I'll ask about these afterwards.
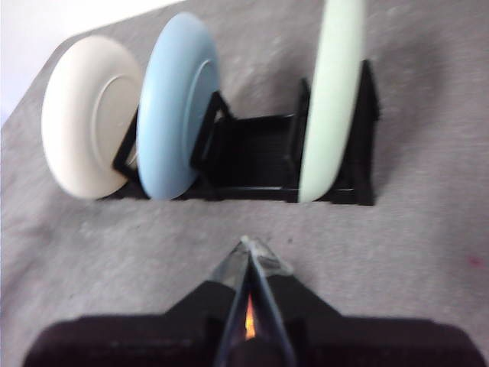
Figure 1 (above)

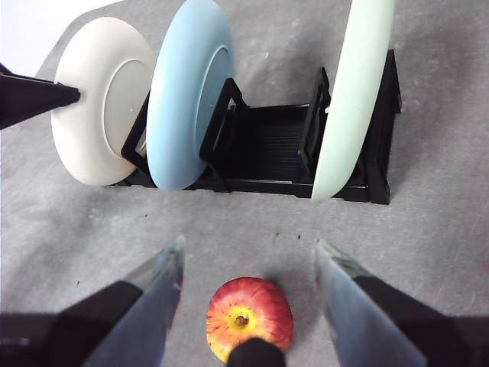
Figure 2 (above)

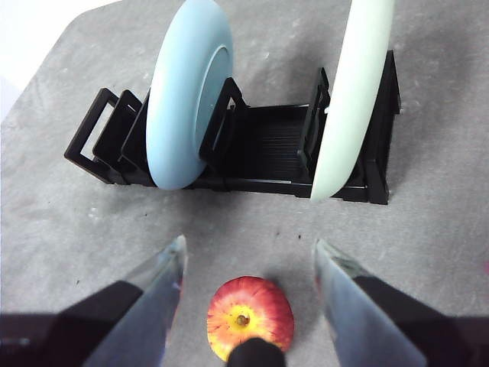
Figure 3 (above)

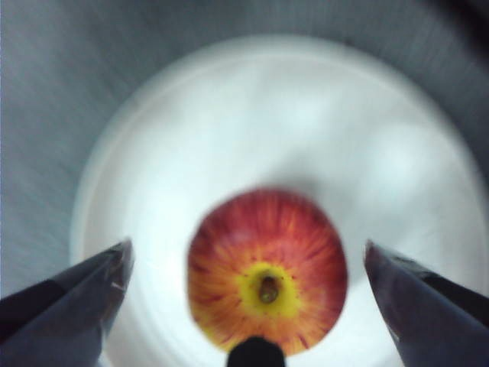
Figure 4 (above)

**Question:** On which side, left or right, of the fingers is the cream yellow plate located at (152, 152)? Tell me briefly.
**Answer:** Left, judging by the image.

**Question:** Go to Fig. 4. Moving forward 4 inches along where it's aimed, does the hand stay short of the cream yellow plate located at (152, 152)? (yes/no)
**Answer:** no

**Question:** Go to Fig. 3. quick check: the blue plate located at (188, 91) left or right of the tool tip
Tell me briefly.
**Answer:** Left!

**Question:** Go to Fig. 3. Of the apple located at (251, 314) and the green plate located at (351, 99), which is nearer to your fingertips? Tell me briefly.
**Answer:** The nearer one: the green plate.

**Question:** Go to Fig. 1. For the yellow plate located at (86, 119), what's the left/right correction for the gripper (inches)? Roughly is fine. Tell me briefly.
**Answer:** 7 inches left to line up with the yellow plate located at (86, 119).

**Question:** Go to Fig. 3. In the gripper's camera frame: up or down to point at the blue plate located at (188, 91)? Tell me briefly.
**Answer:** Go up.

